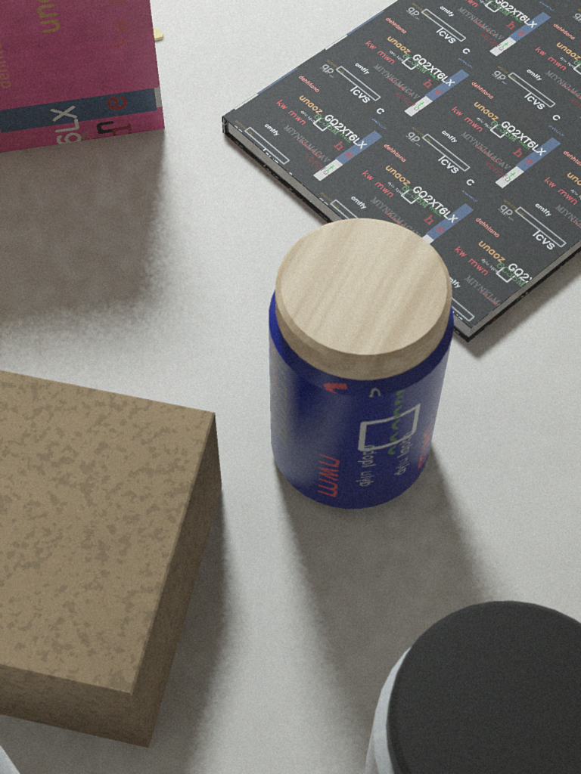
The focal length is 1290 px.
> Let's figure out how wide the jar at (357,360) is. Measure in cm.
6.4 cm
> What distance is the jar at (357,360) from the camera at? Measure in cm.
43.5 cm
